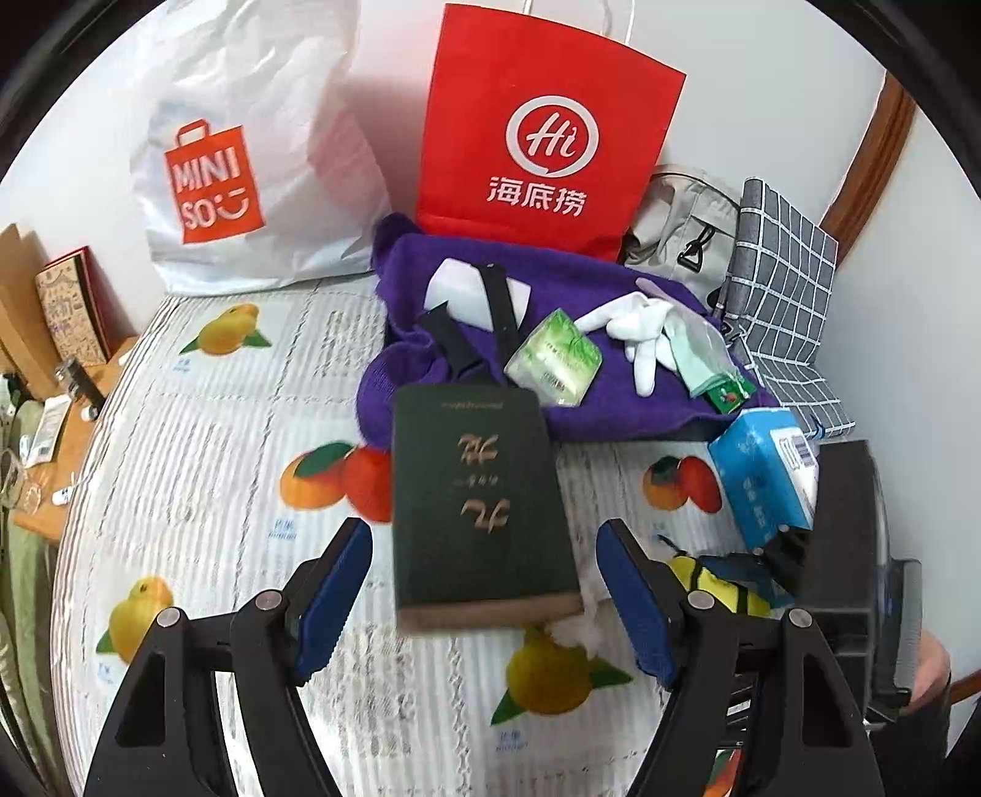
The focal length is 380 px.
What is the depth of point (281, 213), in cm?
21.9
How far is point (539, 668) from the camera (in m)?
0.175
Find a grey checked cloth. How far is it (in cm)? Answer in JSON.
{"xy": [784, 287], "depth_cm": 33.6}
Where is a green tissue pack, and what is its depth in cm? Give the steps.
Pixel: (552, 359)
Endpoints: (526, 336), (588, 389)
Apparent size = √((588 - 526)² + (389 - 336)²) = 82 px
True size ≈ 6.0 cm
Depth = focal length · true size / apparent size = 380 · 6.0 / 82 = 27.8 cm
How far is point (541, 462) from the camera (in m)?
0.178
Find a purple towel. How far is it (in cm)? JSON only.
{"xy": [613, 411], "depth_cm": 24.3}
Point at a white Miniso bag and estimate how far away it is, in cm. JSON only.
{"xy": [233, 160], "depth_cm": 16.5}
